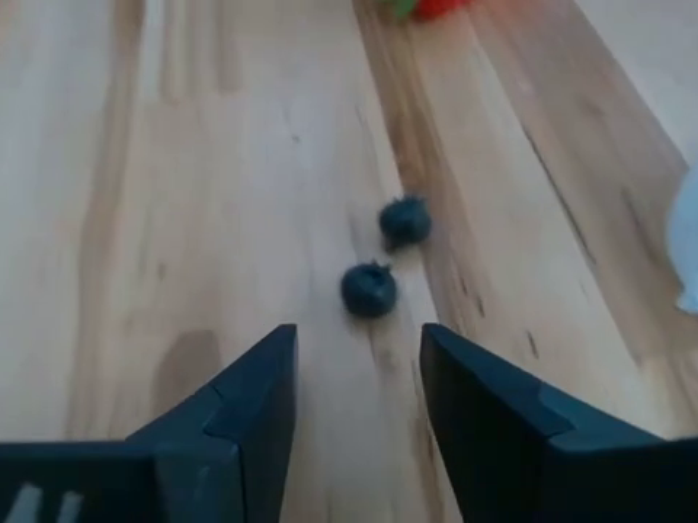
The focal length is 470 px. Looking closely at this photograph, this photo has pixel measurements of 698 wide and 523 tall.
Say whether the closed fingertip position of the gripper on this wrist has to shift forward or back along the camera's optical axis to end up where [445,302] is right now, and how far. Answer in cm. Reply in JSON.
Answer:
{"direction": "forward", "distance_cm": 2.0}

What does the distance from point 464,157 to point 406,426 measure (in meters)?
0.088

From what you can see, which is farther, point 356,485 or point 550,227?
point 550,227

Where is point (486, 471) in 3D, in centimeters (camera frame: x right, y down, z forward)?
(2.2, 3.3, 7.6)

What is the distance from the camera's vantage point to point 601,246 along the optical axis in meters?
0.139

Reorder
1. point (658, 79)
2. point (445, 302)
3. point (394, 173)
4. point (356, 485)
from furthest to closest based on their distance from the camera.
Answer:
point (658, 79), point (394, 173), point (445, 302), point (356, 485)

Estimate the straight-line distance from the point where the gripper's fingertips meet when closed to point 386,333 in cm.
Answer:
1.7

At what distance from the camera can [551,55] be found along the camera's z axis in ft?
0.596

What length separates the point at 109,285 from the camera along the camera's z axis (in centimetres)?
13.3

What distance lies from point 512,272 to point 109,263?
0.385ft

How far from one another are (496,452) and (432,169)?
0.330 ft

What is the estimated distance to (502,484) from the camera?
7.1 centimetres

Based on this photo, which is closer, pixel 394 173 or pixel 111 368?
pixel 111 368

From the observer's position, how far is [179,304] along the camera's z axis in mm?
129

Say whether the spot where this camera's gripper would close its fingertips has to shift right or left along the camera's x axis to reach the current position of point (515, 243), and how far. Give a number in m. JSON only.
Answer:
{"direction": "right", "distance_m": 0.045}

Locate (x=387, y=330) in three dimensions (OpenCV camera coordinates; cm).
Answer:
(1.0, 1.8, 12.6)

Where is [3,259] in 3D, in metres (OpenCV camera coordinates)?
(-0.107, -0.001, 0.137)

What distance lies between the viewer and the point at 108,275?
134 mm

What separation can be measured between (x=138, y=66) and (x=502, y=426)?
0.185m

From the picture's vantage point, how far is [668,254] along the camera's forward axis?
0.138 metres

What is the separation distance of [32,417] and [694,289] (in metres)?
0.173

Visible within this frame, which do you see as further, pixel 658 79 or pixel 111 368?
pixel 658 79

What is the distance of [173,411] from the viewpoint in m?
0.064

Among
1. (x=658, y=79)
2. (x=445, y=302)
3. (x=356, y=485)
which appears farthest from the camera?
(x=658, y=79)

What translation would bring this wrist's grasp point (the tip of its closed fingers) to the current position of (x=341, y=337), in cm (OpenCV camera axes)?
(-0.5, 0.1, 1.5)

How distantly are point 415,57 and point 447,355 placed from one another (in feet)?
0.436

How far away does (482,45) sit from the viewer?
0.609ft
